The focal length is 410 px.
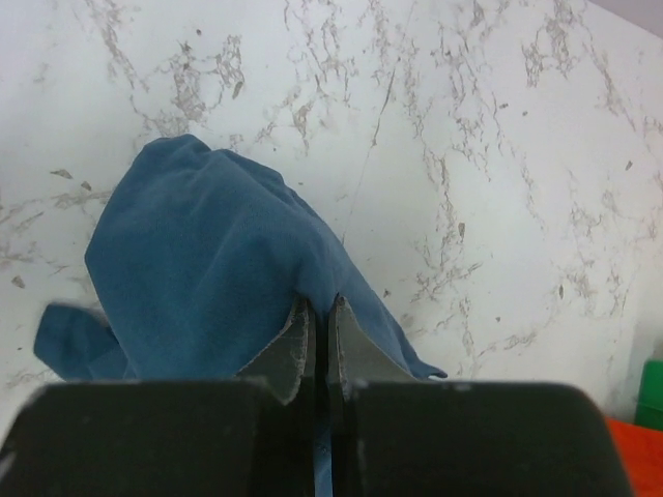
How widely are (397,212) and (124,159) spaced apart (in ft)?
0.804

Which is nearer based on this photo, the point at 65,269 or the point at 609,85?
the point at 65,269

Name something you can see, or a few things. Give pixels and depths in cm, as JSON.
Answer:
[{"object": "dark teal-blue cloth t-shirt", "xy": [197, 249], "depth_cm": 17.5}]

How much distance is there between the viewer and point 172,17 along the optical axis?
0.359 m

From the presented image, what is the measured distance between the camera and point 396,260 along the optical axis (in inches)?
15.02

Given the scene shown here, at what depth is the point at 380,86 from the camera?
1.304 feet

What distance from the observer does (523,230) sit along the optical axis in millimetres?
416

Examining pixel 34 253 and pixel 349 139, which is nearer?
pixel 34 253

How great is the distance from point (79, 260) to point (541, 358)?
0.435 m

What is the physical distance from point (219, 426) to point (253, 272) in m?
0.123

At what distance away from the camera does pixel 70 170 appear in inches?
12.91

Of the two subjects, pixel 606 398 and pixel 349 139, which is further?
pixel 606 398

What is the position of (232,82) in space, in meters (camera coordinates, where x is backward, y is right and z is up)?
(-0.365, -0.088, 0.152)

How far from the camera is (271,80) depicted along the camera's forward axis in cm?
37.3

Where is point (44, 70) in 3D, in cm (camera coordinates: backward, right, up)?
(-33.1, -23.6, 14.8)

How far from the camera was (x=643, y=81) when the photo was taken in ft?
1.557

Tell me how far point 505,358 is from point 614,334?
137mm

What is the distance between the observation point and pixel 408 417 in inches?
1.24
